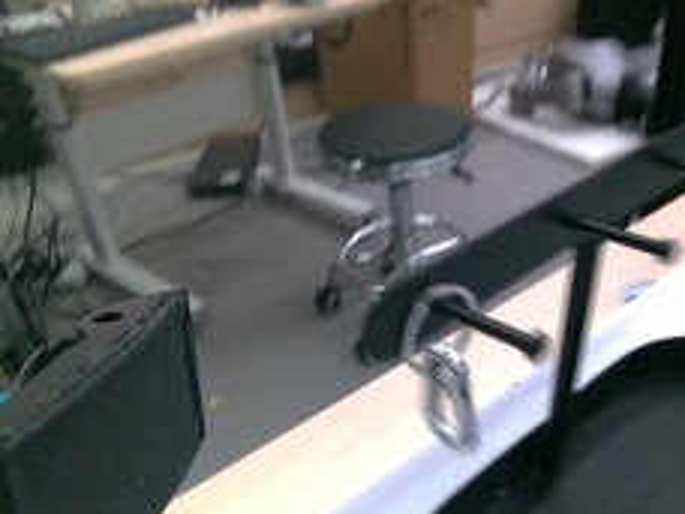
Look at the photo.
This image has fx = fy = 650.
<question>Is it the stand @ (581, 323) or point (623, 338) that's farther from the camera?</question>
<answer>point (623, 338)</answer>
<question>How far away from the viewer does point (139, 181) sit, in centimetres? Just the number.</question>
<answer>247.0</answer>
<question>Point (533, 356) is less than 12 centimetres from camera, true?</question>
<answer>No.</answer>
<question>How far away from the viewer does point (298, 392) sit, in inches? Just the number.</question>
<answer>56.3</answer>
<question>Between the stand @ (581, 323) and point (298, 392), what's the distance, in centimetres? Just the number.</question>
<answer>119.8</answer>
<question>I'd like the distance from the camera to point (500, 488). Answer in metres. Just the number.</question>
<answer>0.334</answer>
